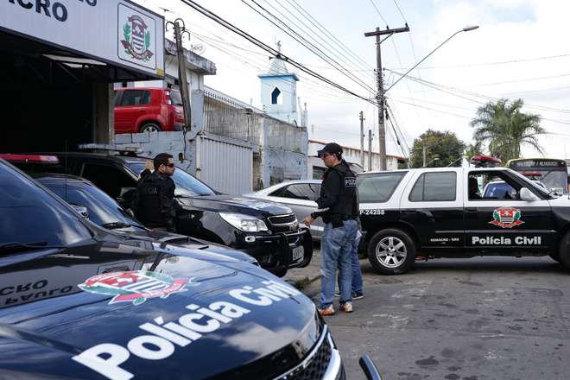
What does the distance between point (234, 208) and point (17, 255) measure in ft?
12.2

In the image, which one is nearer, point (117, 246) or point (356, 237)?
point (117, 246)

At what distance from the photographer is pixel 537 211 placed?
793cm

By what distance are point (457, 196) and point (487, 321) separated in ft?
10.7

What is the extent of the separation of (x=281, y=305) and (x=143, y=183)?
4.30 meters

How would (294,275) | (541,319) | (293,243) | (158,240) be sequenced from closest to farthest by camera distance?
(158,240) < (541,319) < (293,243) < (294,275)

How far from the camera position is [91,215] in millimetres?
4402

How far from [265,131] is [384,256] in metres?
9.59

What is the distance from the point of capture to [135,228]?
13.6 ft

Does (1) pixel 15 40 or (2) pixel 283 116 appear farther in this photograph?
(2) pixel 283 116

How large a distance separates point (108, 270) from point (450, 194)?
23.0 ft

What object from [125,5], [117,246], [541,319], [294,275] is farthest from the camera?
[125,5]

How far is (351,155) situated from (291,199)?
42.5m

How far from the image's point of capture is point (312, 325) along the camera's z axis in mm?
2131

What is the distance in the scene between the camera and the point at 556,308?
18.9 feet

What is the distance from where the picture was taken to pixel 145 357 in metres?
1.48

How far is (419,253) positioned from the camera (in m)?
8.38

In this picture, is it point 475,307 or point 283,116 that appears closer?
point 475,307

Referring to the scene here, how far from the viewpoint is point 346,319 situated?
18.6 feet

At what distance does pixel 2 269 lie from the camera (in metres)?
2.10

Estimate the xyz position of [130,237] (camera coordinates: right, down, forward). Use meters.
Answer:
(-0.92, 0.29, 3.11)

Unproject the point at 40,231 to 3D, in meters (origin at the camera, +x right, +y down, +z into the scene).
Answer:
(-1.25, 0.21, 2.68)

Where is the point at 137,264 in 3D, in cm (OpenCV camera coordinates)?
(-65, 33, 232)
